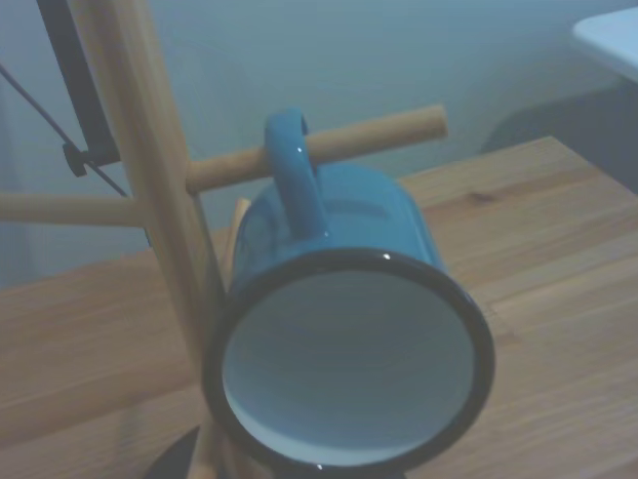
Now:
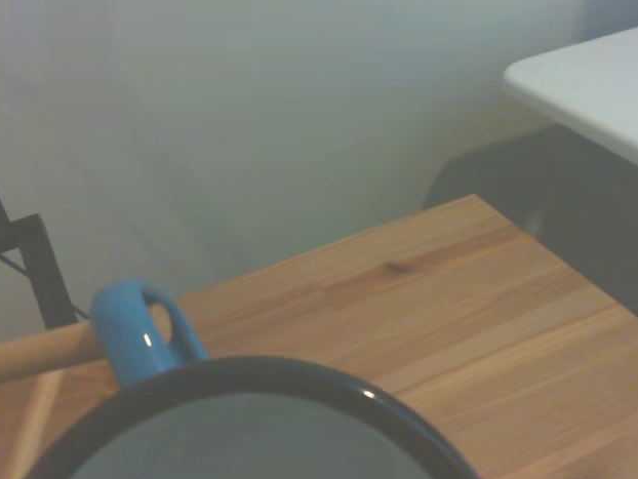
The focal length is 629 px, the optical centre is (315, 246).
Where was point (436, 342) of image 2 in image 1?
[526, 260]
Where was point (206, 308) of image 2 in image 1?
hidden
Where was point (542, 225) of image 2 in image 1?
hidden
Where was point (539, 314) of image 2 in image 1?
[622, 241]
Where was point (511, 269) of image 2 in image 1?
[592, 202]
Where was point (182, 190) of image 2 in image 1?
[251, 126]
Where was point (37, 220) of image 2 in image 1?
hidden
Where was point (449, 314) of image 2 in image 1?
[536, 238]
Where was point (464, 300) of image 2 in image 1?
[549, 226]
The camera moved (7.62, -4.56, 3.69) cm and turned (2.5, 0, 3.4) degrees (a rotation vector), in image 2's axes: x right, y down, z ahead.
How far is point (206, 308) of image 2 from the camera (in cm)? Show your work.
Same point in image 1: hidden, so can't triangulate
Depth ≈ 51.2 cm
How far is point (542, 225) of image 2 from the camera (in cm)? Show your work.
Same point in image 1: hidden, so can't triangulate
Depth ≈ 107.1 cm
